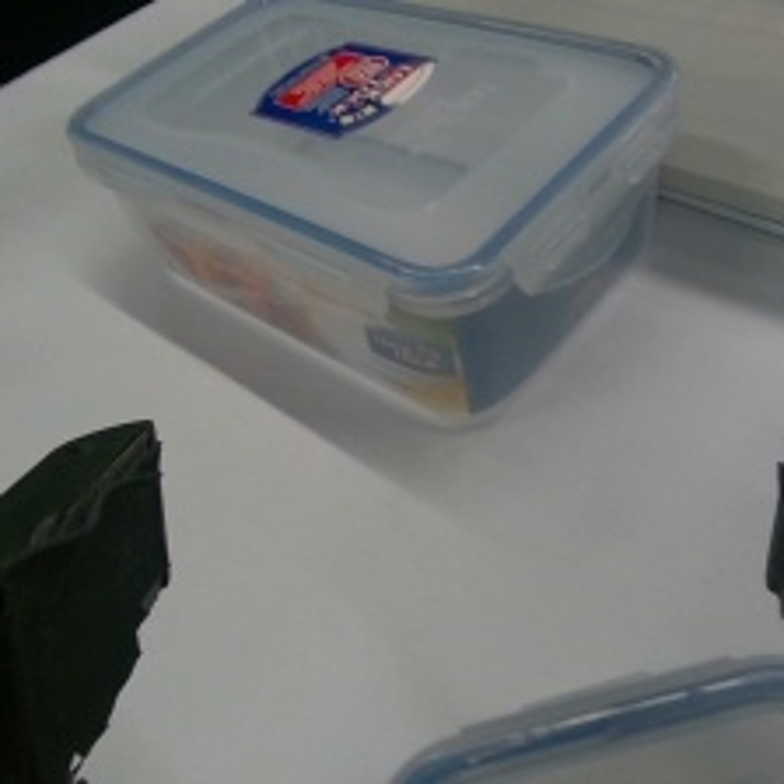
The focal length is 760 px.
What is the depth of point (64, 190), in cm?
38.4
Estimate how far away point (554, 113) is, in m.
0.224
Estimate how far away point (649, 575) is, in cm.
20.3
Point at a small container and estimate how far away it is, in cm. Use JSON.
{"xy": [379, 162], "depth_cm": 22.6}
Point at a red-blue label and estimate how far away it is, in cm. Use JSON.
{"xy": [358, 78], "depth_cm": 25.6}
